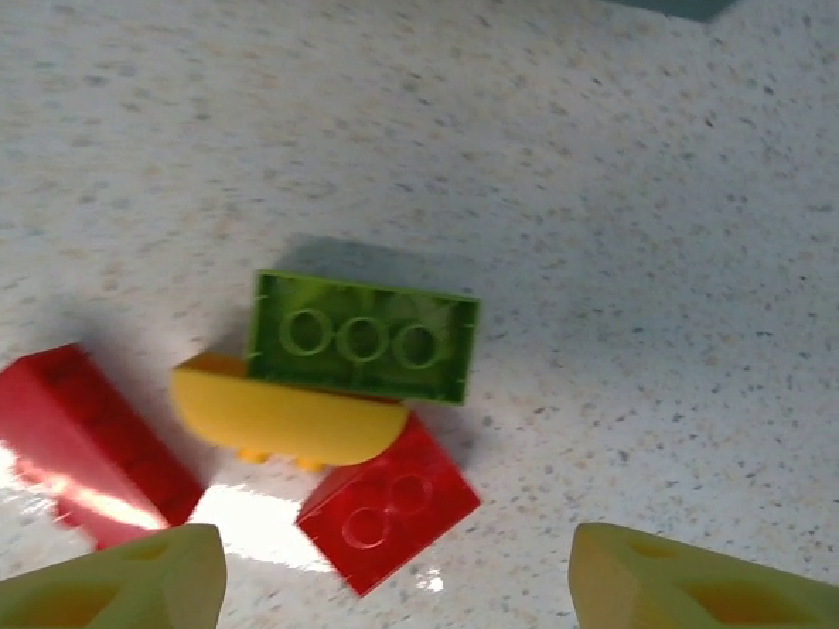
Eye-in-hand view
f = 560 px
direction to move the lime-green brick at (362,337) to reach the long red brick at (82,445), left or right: left
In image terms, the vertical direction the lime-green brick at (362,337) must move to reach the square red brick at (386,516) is down.
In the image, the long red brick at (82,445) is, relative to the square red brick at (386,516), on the left.
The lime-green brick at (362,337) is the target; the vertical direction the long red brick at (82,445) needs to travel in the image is up.
